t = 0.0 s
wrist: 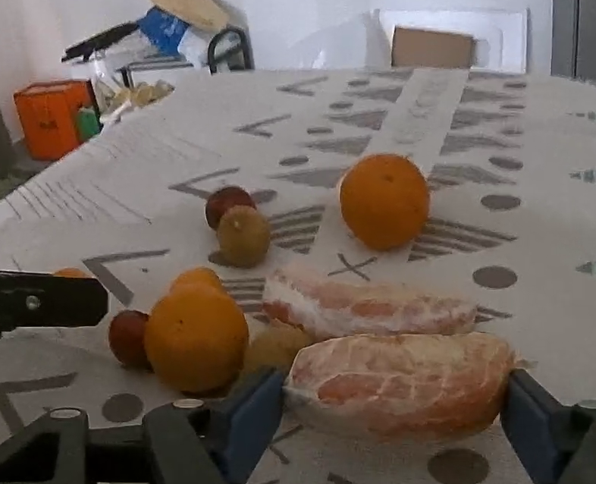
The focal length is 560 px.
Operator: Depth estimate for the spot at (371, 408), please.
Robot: 4.7 in
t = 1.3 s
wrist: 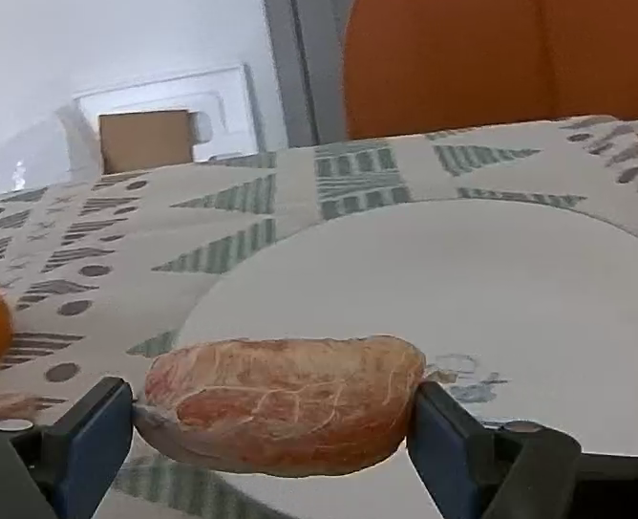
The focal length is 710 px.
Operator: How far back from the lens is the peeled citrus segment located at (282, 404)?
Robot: 4.9 in
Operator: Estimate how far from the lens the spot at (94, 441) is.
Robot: 4.2 in
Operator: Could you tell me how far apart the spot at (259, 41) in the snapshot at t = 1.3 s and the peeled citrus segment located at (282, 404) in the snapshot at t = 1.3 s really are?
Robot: 66.1 in
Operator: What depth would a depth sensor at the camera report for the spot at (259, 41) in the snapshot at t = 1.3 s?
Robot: 66.9 in
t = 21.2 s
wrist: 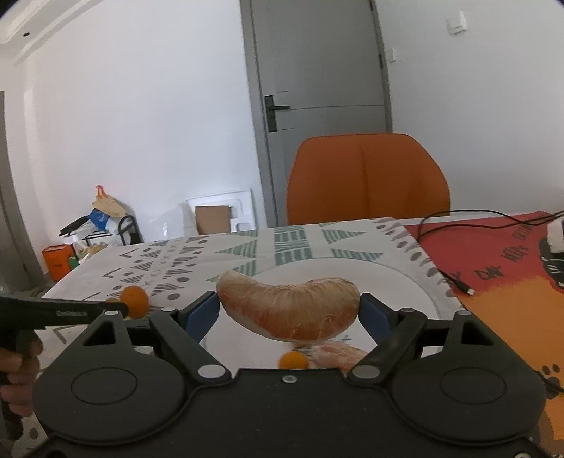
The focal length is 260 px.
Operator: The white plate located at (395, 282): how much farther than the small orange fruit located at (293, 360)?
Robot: 2.6 in
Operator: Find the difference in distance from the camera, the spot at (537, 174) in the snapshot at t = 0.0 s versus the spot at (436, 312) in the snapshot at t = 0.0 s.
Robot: 3.5 in
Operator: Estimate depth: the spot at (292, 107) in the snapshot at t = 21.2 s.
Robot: 59.4 in
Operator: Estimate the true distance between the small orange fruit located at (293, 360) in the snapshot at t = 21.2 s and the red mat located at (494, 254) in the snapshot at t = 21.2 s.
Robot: 14.5 in
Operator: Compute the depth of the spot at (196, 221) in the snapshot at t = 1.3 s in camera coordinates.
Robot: 18.3 in
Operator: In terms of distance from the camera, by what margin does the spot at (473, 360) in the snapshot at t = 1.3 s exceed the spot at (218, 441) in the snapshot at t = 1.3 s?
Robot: 6.8 in
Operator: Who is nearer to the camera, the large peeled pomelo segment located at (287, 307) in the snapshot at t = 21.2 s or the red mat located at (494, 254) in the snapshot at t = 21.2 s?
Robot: The large peeled pomelo segment
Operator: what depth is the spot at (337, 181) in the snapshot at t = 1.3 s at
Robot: 19.1 in
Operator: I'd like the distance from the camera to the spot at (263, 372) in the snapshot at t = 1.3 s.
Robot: 5.1 in
